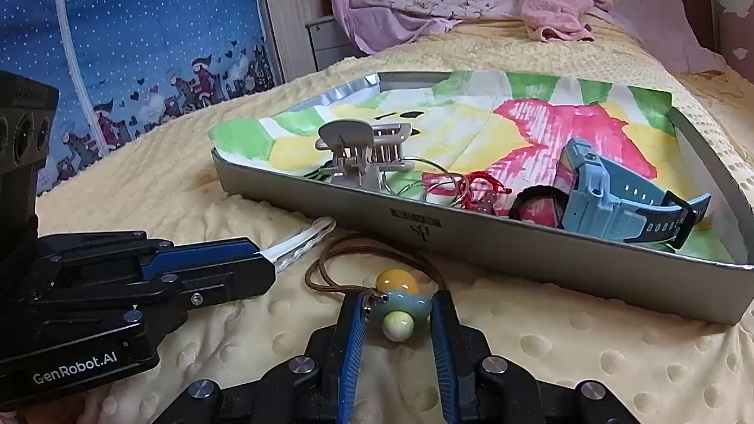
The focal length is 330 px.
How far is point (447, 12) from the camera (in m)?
1.071
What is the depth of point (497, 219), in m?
0.119
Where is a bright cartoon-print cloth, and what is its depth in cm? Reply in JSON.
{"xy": [506, 125], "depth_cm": 28.1}
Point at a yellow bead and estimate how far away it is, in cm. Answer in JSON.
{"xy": [400, 280], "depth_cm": 12.8}
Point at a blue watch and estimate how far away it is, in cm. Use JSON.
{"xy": [599, 199], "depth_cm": 11.9}
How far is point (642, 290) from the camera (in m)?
0.101
